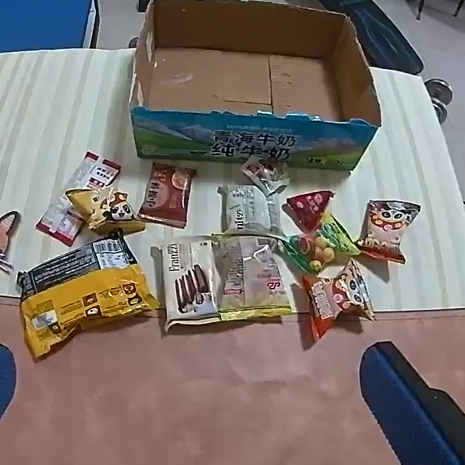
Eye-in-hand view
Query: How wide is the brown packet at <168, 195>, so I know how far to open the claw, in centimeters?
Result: 5.9
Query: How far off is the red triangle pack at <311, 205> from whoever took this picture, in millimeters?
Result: 542
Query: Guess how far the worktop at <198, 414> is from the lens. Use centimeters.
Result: 44.0
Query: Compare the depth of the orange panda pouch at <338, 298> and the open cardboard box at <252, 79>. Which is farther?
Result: open cardboard box
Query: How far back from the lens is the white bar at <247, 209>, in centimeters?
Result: 53.8
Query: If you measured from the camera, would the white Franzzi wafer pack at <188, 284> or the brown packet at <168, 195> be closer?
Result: white Franzzi wafer pack
